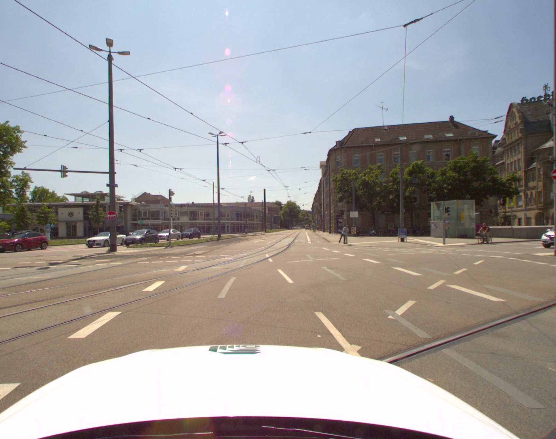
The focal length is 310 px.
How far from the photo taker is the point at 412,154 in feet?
191

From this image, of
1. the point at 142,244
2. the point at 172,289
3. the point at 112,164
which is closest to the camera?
the point at 172,289

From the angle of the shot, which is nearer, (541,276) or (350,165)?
(541,276)

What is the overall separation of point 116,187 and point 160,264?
10.2m

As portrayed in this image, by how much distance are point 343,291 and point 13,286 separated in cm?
868

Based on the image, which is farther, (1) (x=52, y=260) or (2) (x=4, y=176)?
(2) (x=4, y=176)

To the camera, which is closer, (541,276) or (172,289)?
(172,289)

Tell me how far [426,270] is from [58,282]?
1140cm

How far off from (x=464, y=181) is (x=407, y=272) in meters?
42.5

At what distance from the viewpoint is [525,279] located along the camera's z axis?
9.72 m

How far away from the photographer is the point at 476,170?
4654 cm

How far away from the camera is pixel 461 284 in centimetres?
861

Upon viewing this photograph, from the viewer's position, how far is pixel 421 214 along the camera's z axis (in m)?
57.5

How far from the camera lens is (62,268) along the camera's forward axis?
11414 millimetres

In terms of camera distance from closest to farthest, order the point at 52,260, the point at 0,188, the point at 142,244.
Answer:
the point at 52,260, the point at 142,244, the point at 0,188

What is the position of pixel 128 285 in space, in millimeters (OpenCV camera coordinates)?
(-4145, 1795, 8081)

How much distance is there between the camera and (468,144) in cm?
5723

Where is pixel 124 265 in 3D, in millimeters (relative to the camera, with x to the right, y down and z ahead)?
(-6638, 1949, 12596)

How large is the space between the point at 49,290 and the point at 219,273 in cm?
499

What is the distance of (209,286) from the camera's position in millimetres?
7961

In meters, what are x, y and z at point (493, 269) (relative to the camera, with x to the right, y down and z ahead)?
(7.02, 1.66, 11.74)

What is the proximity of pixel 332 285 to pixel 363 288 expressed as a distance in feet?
2.34

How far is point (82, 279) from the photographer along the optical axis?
28.7 ft
